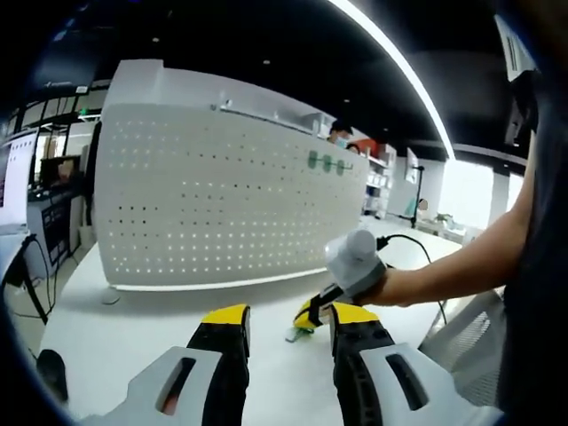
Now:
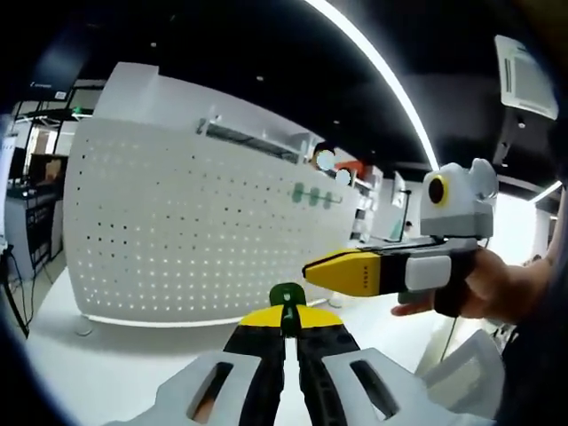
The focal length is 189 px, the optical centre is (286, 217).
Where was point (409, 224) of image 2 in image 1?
[423, 200]
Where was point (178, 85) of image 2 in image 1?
[185, 75]
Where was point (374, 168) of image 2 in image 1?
[387, 146]
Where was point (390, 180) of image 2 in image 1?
[404, 158]
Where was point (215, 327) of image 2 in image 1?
[237, 290]
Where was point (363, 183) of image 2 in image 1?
[377, 161]
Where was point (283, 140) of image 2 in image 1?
[295, 121]
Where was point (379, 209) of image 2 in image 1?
[393, 187]
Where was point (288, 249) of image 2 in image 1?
[305, 213]
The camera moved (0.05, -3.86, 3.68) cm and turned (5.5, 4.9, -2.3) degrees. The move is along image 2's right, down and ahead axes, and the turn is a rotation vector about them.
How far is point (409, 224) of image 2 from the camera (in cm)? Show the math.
Same point in image 1: (423, 200)
Lens distortion: too large to triangulate
Depth by eye ≈ 396.7 cm
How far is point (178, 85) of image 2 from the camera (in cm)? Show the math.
Same point in image 1: (185, 75)
Lens distortion: too large to triangulate
Depth by eye ≈ 192.6 cm
